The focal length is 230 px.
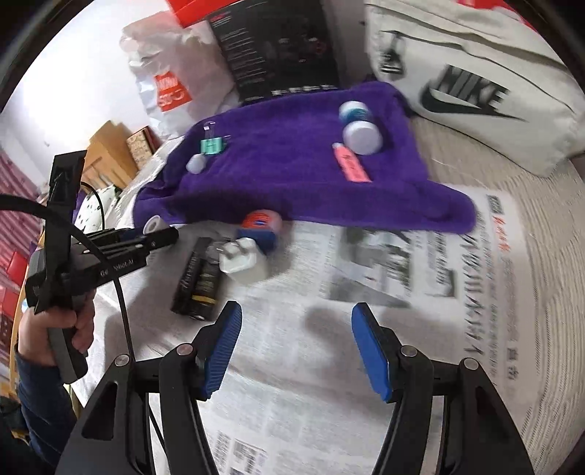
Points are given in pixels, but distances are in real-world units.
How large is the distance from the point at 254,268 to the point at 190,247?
0.337 feet

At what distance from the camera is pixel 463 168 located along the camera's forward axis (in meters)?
0.184

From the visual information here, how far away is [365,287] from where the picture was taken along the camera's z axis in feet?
0.505

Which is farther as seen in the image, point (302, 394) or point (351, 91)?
point (351, 91)

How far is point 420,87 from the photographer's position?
7.85 inches

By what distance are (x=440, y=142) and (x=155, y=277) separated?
37.3 centimetres

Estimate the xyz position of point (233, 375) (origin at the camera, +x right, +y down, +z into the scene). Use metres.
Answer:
(-0.046, 0.092, 0.140)

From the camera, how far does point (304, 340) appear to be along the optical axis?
14.5cm

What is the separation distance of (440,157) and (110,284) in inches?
17.74

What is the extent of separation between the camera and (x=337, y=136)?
24.8 cm

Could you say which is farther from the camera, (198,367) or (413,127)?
(413,127)

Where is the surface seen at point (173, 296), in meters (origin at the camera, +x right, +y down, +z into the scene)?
(-0.121, 0.047, 0.193)

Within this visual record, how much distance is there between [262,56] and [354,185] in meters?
0.347

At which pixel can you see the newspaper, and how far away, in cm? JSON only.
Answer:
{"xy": [420, 292], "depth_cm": 13.9}

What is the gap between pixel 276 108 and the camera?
0.295 metres

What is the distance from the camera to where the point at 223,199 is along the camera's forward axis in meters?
0.197

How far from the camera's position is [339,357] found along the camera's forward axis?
5.20 inches

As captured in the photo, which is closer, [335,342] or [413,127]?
[335,342]
